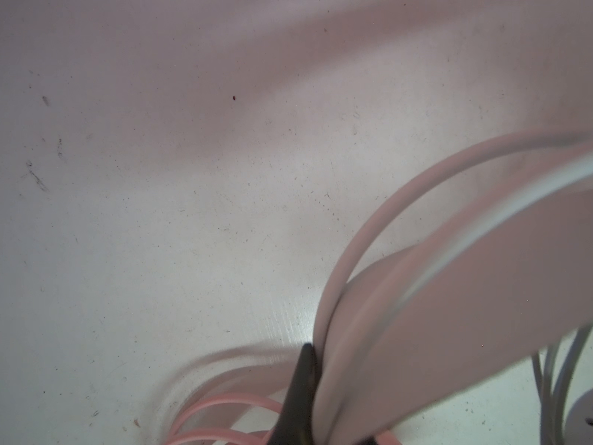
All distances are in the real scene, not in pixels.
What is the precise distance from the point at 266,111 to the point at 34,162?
16.9 centimetres

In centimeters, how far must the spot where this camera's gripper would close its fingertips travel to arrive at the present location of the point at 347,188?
11.5

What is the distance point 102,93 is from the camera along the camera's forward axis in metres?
0.182

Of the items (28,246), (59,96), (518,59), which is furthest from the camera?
(28,246)

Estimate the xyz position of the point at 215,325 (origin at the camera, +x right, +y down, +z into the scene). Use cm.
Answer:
(-6.3, 7.7, 20.7)

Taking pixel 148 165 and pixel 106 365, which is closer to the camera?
pixel 148 165

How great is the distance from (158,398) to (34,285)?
0.127 metres

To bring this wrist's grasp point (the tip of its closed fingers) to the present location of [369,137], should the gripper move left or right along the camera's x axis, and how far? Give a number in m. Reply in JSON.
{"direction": "right", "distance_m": 0.044}

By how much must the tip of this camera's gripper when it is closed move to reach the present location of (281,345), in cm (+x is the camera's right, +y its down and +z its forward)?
(-1.9, 4.4, 11.2)

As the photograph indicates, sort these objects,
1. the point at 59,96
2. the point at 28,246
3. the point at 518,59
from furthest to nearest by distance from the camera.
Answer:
the point at 28,246
the point at 59,96
the point at 518,59

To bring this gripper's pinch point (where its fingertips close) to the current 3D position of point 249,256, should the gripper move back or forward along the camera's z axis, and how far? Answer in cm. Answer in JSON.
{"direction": "forward", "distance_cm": 10.0}

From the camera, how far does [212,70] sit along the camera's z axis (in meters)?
0.172

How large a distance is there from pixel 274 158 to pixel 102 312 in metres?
0.178

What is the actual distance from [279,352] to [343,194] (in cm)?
13.0

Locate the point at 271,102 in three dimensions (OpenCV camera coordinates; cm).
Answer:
(-1.6, -7.7, 17.3)

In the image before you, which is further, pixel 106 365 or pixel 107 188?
pixel 106 365

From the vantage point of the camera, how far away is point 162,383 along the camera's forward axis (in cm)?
22.1

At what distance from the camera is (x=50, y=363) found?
22.6 cm

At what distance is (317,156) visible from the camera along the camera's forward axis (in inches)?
6.95

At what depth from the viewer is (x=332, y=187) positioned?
179 mm

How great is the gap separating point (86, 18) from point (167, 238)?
0.143 m

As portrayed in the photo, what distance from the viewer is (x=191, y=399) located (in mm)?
222

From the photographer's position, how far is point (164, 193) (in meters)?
0.191

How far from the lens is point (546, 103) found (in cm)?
15.6

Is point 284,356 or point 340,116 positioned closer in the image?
point 340,116

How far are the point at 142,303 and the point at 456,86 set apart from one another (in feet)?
0.909

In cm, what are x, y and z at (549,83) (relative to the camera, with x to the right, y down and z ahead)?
(17.4, -8.9, 15.4)
